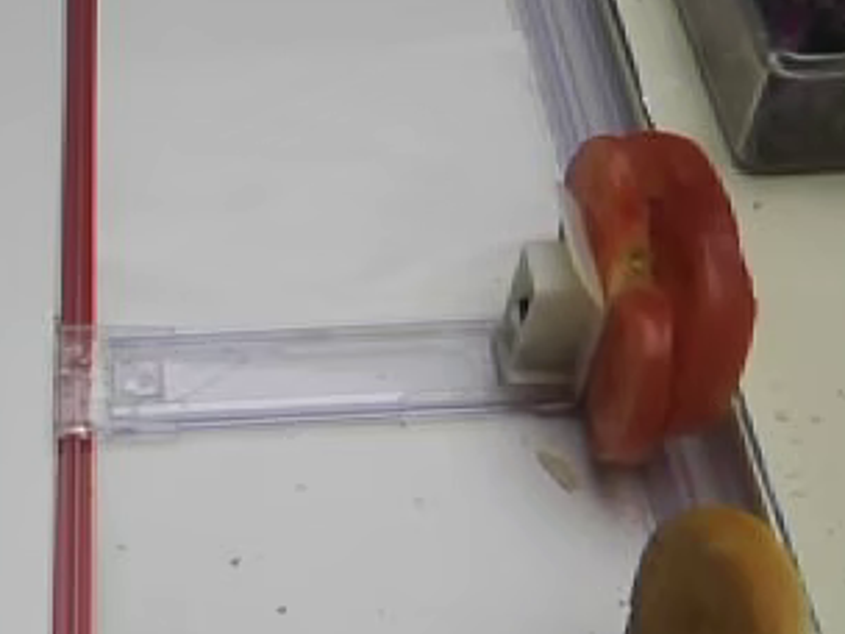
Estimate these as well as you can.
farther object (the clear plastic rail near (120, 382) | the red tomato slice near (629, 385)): The clear plastic rail.
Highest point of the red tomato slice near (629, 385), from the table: 5.8cm.
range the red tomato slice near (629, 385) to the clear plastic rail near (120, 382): 14.7cm.
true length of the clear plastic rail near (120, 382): 13.3cm.
